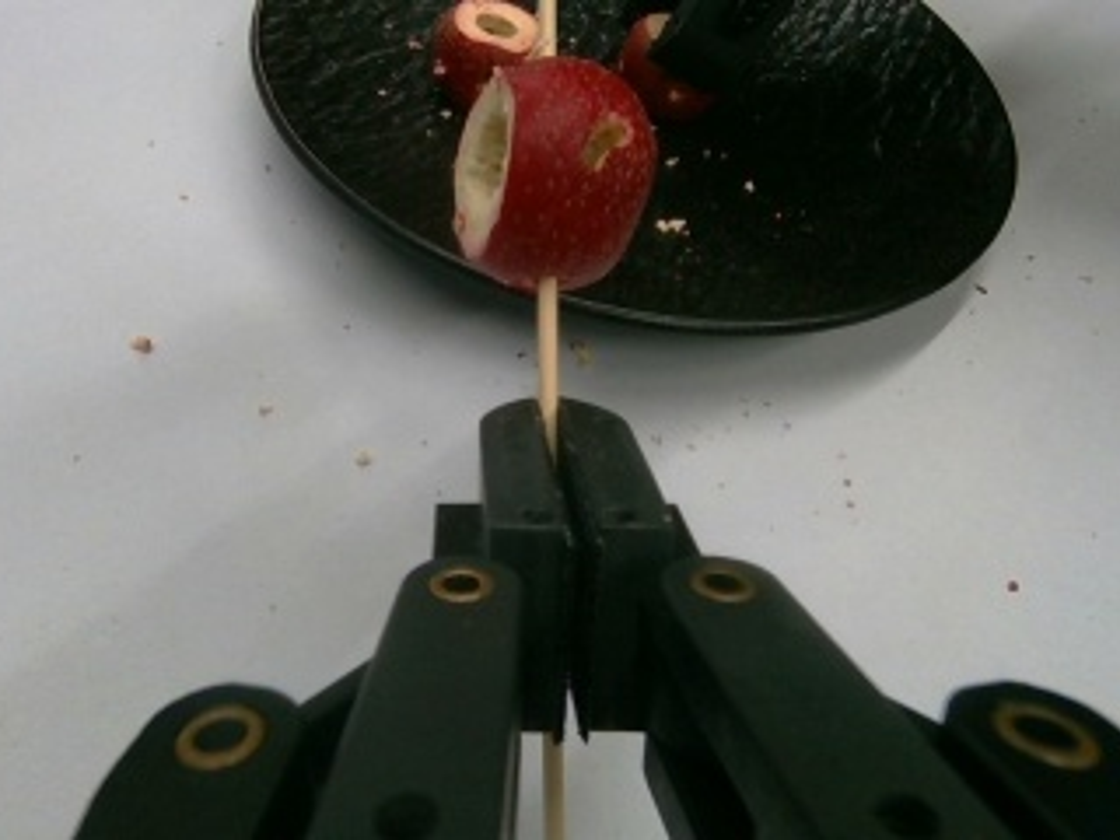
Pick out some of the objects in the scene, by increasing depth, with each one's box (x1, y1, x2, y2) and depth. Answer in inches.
1. red fruit piece: [455, 56, 658, 290]; 3.7 in
2. black plate: [252, 0, 1015, 332]; 8.2 in

